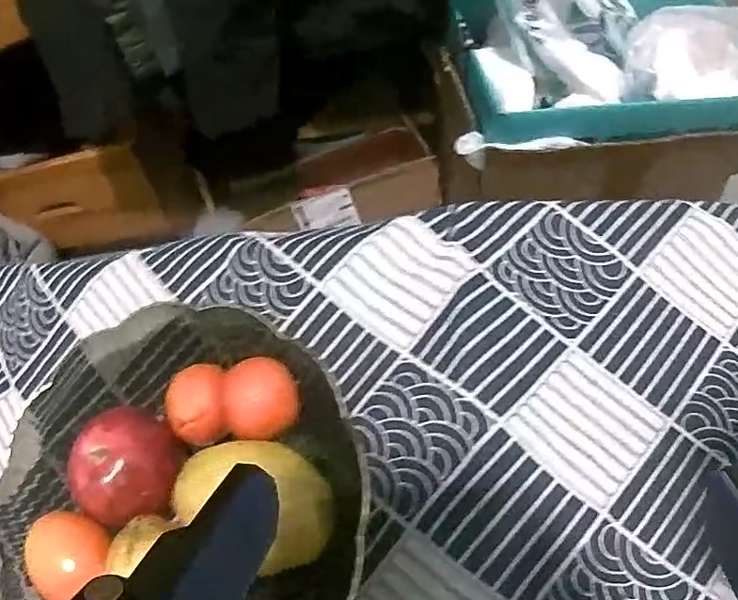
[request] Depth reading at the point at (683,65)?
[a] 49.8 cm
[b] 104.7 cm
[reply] a
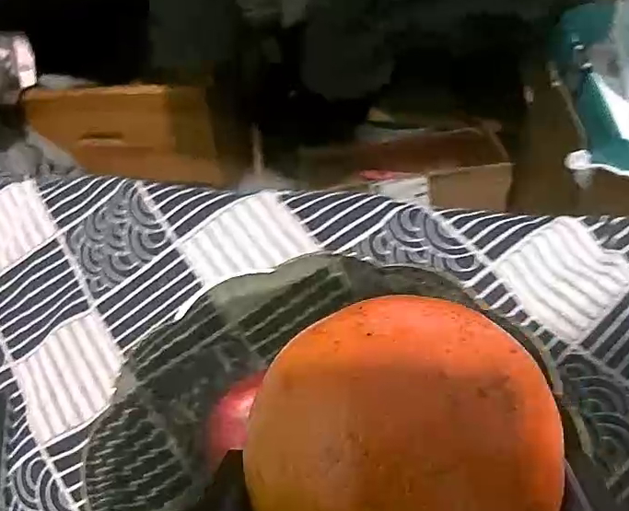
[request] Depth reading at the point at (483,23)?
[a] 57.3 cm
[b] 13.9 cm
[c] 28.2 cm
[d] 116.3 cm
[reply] a
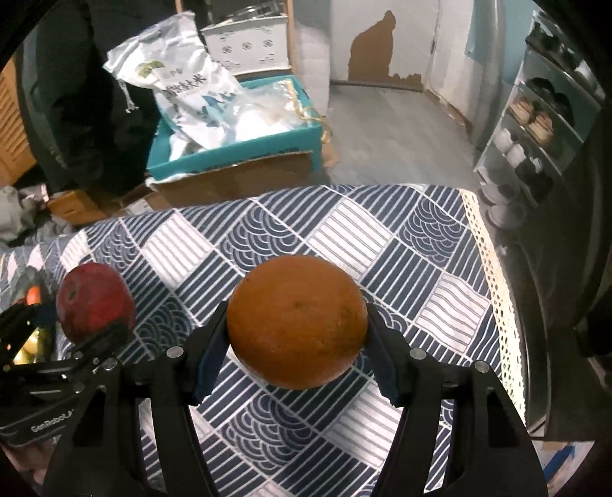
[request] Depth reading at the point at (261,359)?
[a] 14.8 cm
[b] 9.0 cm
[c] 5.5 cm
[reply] b
